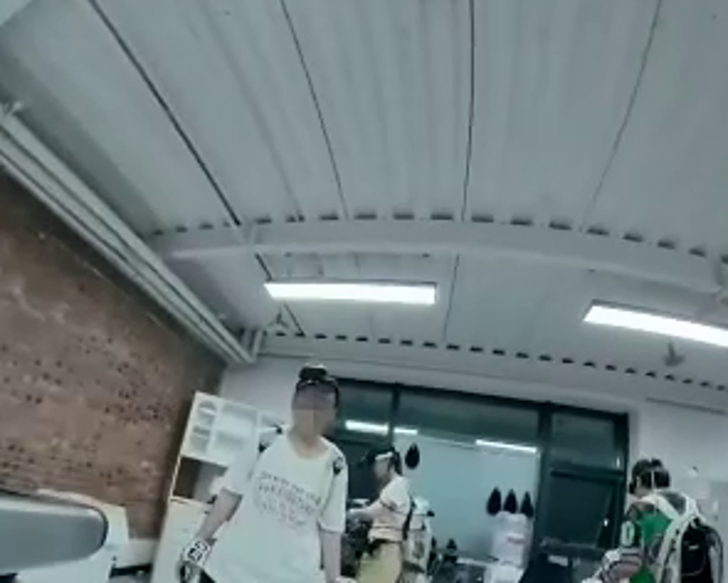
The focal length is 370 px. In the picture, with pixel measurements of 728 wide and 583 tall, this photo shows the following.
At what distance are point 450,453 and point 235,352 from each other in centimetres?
251.8

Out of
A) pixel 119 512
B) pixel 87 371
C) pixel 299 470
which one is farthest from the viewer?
pixel 87 371

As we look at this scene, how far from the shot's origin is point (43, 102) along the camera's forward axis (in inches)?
68.04

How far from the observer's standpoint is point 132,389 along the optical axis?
261.9 cm

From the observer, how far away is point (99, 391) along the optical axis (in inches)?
89.94

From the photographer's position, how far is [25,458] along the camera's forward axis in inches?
62.42

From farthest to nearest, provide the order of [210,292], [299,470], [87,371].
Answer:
[210,292] > [87,371] > [299,470]

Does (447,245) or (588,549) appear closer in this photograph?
(447,245)

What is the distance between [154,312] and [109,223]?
1099mm

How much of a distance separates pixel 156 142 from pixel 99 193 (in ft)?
2.626

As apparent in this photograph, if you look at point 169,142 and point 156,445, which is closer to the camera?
point 169,142

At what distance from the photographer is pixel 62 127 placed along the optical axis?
1.898 metres

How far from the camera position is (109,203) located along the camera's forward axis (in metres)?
2.523

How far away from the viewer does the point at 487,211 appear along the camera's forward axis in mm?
2375

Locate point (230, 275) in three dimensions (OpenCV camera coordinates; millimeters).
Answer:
(-1175, -184, 3275)

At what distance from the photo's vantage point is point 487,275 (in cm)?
289.9

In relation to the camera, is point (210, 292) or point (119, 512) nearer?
point (119, 512)

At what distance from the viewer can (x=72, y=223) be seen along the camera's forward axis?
200.7cm

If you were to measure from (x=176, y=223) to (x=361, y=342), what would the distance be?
227.0cm

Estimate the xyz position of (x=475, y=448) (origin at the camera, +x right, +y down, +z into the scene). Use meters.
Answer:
(1.222, 1.552, 3.701)

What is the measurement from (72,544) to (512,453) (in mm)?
4206

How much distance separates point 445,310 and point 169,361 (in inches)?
101.08

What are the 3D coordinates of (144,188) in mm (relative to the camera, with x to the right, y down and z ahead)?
(-1481, -813, 2414)
